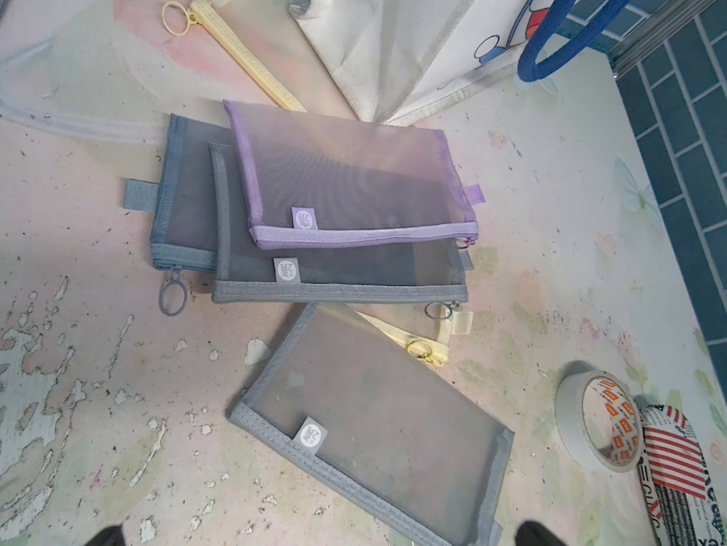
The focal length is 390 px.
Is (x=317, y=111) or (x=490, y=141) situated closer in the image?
(x=317, y=111)

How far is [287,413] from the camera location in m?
0.277

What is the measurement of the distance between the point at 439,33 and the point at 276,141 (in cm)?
15.4

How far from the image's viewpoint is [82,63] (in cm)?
29.5

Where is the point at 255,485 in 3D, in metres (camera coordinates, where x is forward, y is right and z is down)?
(0.256, -0.075, 0.137)

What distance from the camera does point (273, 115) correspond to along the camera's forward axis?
332 mm

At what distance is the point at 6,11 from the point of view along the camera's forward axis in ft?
0.921

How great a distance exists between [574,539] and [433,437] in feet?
0.578

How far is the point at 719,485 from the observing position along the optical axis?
1.677 ft

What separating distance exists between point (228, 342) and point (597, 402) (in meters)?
0.399

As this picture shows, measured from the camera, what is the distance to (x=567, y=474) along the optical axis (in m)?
0.395

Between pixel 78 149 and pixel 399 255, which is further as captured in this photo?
pixel 399 255

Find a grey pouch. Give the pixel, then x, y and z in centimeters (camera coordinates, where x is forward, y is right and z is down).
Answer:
(374,440), at (30.6, 0.7, 12.5)

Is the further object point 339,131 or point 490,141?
point 490,141

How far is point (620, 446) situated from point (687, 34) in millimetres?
659

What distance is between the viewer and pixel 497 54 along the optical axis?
0.420 m

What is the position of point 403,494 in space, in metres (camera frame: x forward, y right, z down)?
(0.305, 0.030, 0.165)

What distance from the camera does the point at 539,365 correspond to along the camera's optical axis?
427mm
